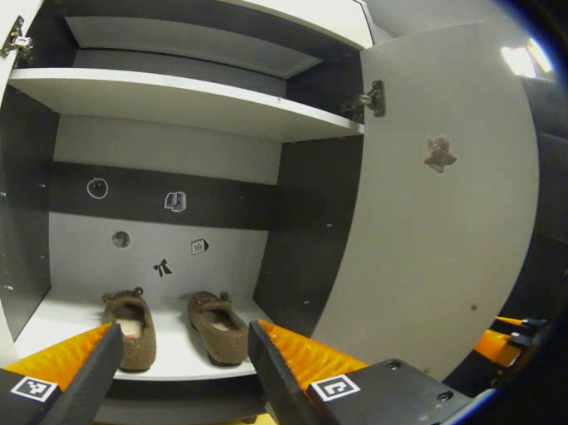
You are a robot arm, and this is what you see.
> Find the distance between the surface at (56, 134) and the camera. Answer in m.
0.35 m.
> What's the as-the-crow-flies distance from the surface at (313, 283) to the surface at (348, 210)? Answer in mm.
157 mm.
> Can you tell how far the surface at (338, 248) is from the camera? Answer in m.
0.42 m.
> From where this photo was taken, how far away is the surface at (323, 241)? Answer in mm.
463 mm.
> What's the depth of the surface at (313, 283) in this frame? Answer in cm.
46 cm.
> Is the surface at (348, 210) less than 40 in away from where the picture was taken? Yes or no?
Yes.
